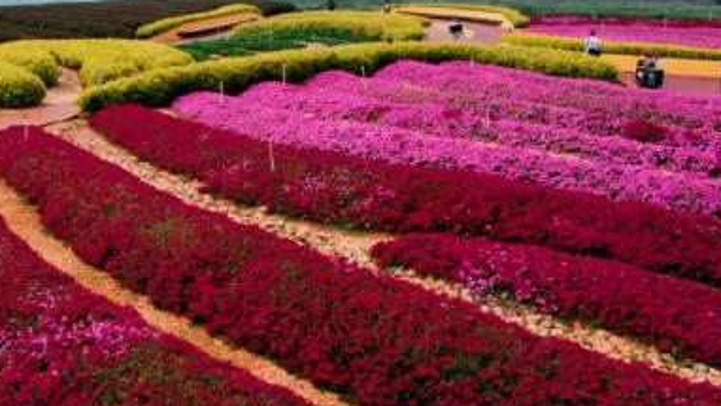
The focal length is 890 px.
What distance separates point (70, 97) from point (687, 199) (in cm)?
2060

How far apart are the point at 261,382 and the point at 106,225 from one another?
607cm

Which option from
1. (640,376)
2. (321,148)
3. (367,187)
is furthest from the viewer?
(321,148)

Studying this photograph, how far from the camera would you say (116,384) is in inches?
386

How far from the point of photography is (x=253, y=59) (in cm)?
2949

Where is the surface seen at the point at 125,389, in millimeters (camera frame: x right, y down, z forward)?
(-2610, 2072, 9692)

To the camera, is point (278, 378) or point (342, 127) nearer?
point (278, 378)

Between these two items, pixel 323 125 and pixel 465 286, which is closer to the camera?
pixel 465 286

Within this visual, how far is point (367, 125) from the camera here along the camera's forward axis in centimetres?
2215

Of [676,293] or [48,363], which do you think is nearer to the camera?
[48,363]

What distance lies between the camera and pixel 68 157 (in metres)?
18.8

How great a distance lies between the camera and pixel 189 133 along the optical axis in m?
21.3

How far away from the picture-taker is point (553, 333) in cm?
1207

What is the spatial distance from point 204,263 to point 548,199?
6.35 metres

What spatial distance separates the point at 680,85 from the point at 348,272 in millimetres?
24159

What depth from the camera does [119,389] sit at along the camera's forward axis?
9687 millimetres

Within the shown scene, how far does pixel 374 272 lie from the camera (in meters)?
13.5

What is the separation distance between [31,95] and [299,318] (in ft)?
62.1

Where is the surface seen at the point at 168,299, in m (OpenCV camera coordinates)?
(-2.83, 1.42, 12.91)

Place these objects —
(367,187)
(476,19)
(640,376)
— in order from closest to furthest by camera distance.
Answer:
1. (640,376)
2. (367,187)
3. (476,19)

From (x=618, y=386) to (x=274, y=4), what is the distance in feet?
180

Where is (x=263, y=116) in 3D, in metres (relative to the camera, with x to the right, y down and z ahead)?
(-2.62, -2.33, 23.58)

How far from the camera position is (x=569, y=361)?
10.3 m
